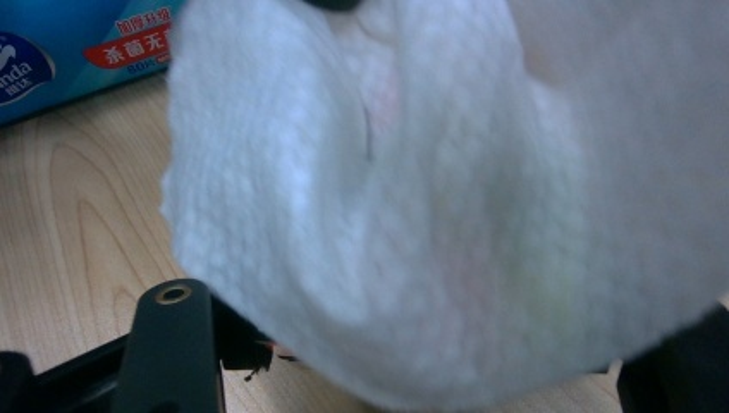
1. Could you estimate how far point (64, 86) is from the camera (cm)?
I'd estimate 17.9 centimeters.
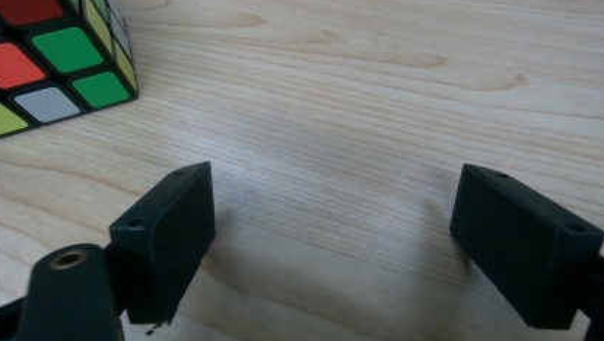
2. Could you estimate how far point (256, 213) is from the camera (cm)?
I'd estimate 10.3 centimeters.
